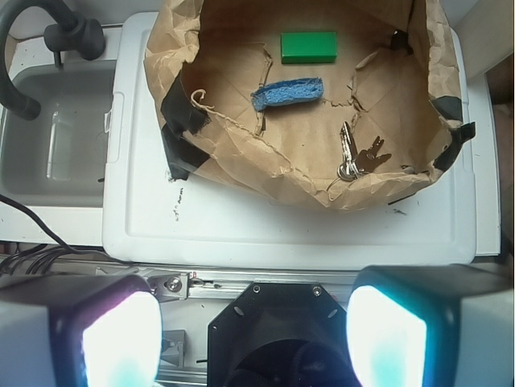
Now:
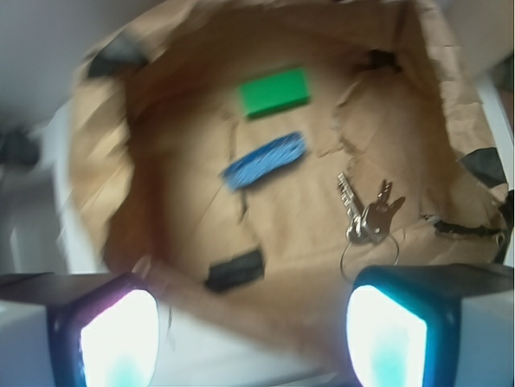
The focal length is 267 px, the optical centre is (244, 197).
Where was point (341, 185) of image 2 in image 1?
[344, 130]
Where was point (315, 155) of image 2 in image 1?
[328, 104]
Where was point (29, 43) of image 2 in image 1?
out of view
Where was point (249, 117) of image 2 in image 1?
[283, 61]
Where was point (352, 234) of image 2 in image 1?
[342, 171]
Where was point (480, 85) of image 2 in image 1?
[476, 89]
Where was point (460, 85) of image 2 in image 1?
[444, 50]
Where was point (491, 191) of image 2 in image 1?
[447, 122]
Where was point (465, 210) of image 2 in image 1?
[433, 159]
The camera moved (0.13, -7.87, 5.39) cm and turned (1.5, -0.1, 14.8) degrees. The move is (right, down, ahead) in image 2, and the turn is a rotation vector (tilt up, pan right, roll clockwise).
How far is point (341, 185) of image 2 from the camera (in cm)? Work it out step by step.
In image 1: (344, 130)
Lens distortion: small
With the camera's turn undone = (344, 130) rotated by (-1.5, 0.1, -14.8) degrees = (324, 114)
Shift in y = 114 − 185 = -71 px
Pixels from centre = 114 − 197 = -83 px
Depth = (focal length × move down − pixels from centre × move ahead) / shift = (267 × (-7.87) − (-83) × 5.39) / (-71) = (-2101.29 − (-447.37)) / (-71) = -1653.92 / (-71) = 23.3 cm
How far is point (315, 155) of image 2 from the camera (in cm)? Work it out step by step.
In image 1: (328, 104)
Lens distortion: small
With the camera's turn undone = (328, 104) rotated by (-1.5, 0.1, -14.8) degrees = (302, 93)
Shift in y = 93 − 155 = -62 px
Pixels from centre = 93 − 197 = -104 px
Depth = (focal length × move down − pixels from centre × move ahead) / shift = (267 × (-7.87) − (-104) × 5.39) / (-62) = (-2101.29 − (-560.56)) / (-62) = -1540.73 / (-62) = 24.9 cm
